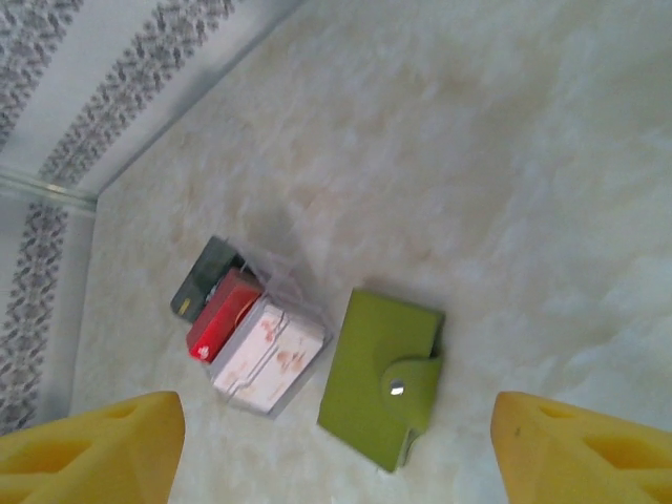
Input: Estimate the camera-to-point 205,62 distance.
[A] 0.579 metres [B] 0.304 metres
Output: [A] 0.579 metres
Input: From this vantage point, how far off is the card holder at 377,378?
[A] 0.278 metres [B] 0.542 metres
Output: [A] 0.278 metres
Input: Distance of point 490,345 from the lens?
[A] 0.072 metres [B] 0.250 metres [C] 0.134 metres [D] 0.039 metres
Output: [B] 0.250 metres
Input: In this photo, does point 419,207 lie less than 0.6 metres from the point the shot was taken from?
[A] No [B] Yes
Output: [B] Yes
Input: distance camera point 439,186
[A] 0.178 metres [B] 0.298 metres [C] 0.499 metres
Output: [B] 0.298 metres
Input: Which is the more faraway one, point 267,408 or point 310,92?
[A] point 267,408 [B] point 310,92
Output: [B] point 310,92
